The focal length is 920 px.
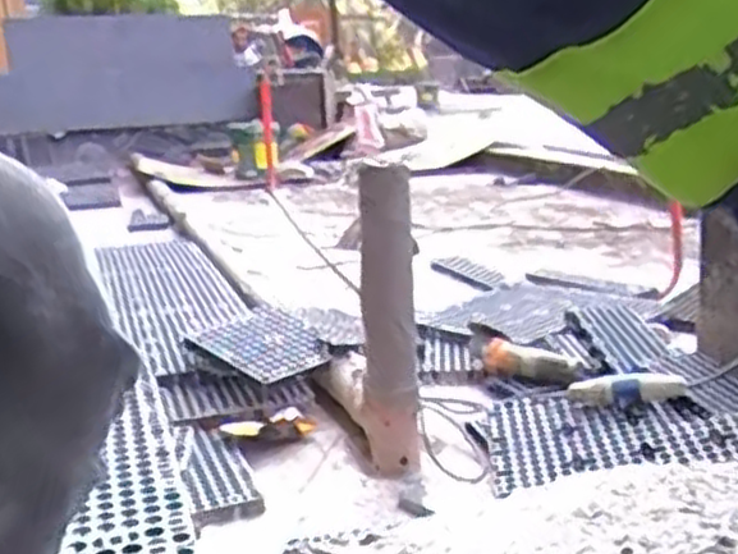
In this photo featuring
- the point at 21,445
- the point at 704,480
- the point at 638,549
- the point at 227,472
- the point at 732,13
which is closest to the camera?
the point at 732,13

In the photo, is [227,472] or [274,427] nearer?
[227,472]

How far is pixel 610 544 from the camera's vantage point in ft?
0.979

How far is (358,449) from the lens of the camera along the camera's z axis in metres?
1.829

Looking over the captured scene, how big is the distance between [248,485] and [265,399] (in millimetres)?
310

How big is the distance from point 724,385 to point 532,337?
0.797 meters

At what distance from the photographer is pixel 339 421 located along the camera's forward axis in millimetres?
1958

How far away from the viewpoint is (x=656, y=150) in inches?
7.66

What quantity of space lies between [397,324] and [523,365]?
477 millimetres

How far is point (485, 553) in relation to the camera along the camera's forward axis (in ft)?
0.985

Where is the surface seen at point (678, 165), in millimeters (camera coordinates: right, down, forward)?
(67, -24, 196)

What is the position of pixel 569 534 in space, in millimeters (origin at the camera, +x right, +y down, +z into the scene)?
(67, 86, 306)

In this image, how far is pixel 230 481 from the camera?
165.5cm

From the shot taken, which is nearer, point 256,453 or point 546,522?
point 546,522

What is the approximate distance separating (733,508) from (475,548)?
94 mm

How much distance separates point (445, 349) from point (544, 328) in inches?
12.63

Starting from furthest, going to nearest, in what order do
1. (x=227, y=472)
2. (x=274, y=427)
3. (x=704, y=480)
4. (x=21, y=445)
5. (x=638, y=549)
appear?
(x=274, y=427) → (x=227, y=472) → (x=704, y=480) → (x=638, y=549) → (x=21, y=445)

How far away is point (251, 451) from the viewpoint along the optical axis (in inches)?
72.21

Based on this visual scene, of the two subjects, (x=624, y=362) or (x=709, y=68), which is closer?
(x=709, y=68)

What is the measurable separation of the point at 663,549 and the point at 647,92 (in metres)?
0.169

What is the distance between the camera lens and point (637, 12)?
0.166m

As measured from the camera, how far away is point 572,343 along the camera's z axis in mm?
2245

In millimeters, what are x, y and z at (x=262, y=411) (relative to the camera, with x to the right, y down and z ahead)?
(-219, 277, 1919)
